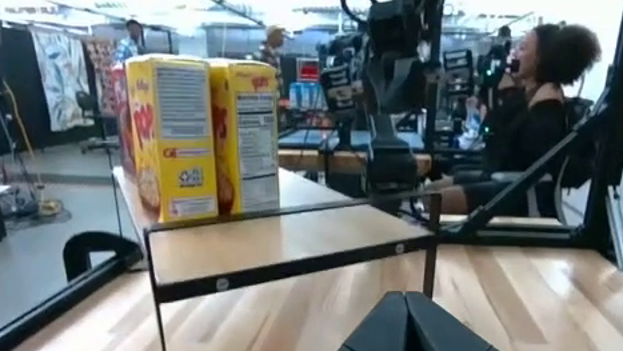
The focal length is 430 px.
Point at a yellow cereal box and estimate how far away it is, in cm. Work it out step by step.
Pixel: (166, 78)
Edges: (165, 56), (181, 219)
Size in pixels = sqrt((181 - 165)^2 + (219 - 56)^2) = 164 px
Physical size ≈ 11.9 cm
Depth = focal length * physical size / size in pixels = 430 * 11.9 / 164 = 31.2 cm
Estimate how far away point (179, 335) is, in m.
0.45
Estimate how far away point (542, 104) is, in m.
1.92
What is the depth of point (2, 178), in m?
3.46
